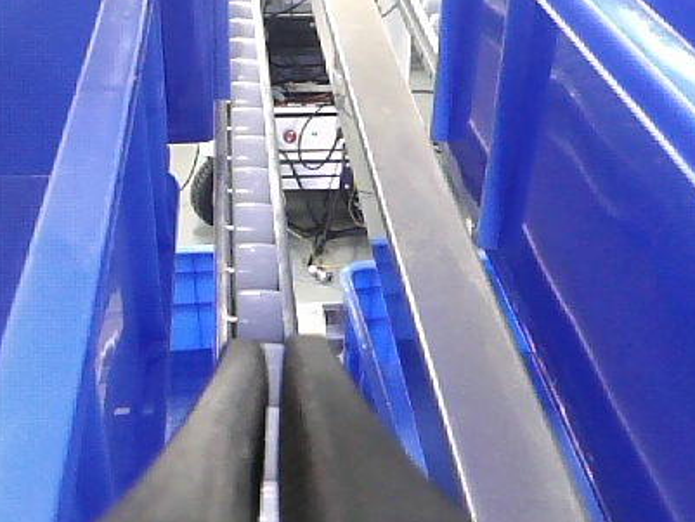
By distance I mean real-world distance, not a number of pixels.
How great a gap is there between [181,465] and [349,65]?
39.4 cm

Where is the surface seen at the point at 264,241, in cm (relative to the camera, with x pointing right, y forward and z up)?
(-4.4, 45.3, 1.0)

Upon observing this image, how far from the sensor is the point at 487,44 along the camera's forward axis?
1.337 feet

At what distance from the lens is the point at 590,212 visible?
315mm

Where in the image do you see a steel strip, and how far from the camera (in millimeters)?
[413, 221], 345 millimeters

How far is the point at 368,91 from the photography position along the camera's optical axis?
43.1 centimetres

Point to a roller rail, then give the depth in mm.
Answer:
[250, 151], 520 mm

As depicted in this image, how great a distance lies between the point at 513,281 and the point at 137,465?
22.0 centimetres

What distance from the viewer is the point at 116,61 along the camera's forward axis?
244 millimetres

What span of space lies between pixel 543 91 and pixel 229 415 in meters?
0.277

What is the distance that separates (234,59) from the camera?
0.627 meters

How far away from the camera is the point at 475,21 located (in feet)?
1.376

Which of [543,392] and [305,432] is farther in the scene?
[543,392]

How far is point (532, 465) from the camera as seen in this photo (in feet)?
0.816

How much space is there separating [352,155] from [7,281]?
7.12 inches

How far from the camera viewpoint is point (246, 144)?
0.527 meters

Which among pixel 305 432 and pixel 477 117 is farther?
pixel 477 117

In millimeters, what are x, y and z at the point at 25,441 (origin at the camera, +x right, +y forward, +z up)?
(-50, 132, -28)

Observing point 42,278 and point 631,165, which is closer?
point 42,278
